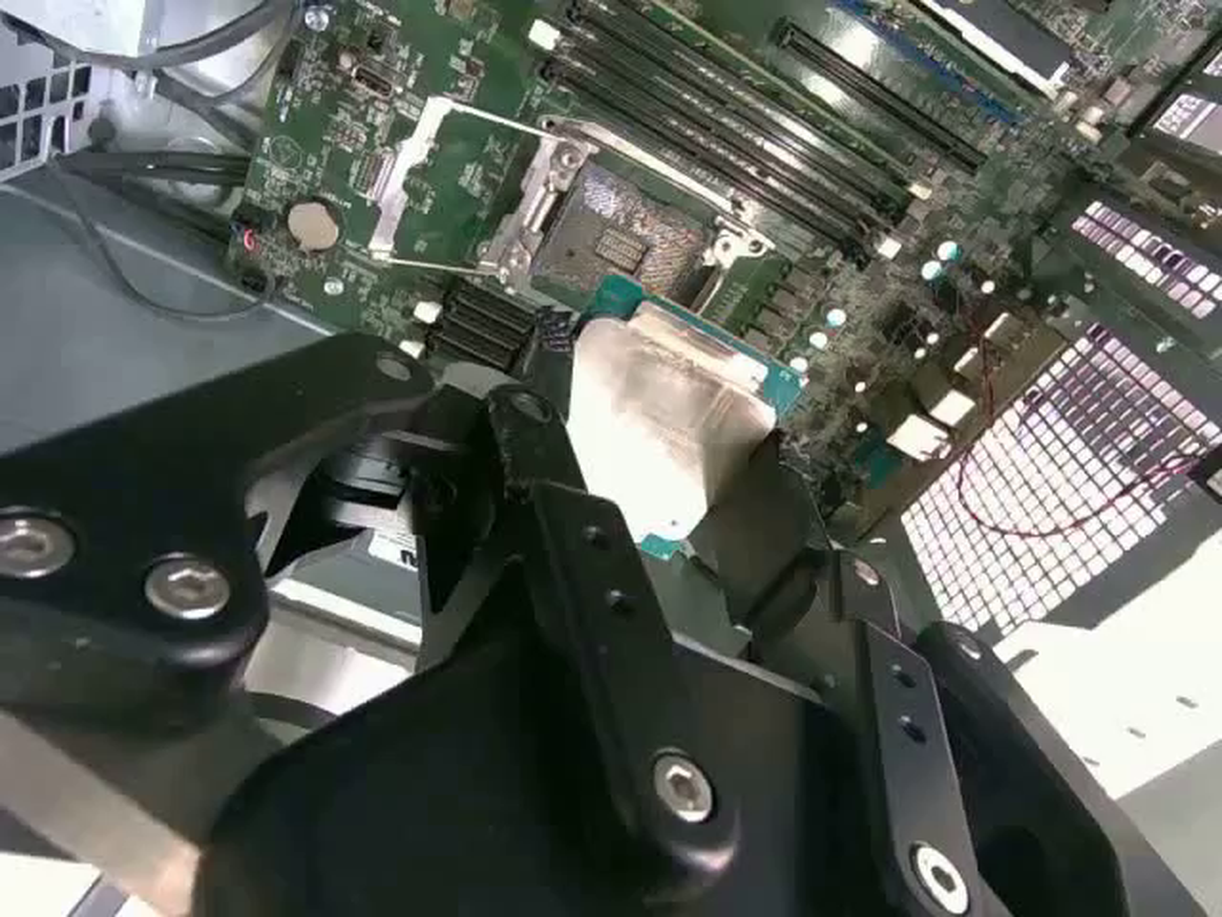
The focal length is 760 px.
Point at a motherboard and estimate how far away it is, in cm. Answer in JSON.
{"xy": [837, 180], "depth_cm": 28.8}
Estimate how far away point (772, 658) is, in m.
0.11
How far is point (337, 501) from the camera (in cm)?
10.1
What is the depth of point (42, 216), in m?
0.29
